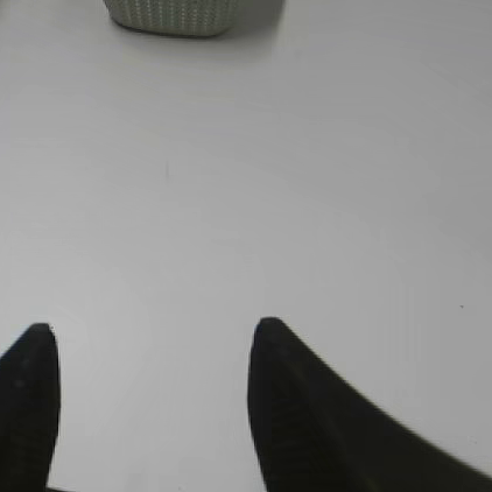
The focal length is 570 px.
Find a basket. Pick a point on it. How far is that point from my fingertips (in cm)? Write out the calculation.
Where the fingertips would meet: at (156, 366), depth: about 12.1 cm
Basket: at (191, 12), depth: about 48.6 cm
Forward = object depth - fingertip depth = 48.6 - 12.1 = 36.5 cm
Right of the fingertips: about 2.6 cm
Down from the fingertips: about -22.4 cm
Total distance = sqrt(forward^2 + right^2 + down^2) = sqrt(36.5^2 + 2.6^2 + (-22.4)^2) = 42.9 cm
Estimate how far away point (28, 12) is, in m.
0.539
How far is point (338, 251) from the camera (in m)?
0.395
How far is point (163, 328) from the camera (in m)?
0.365
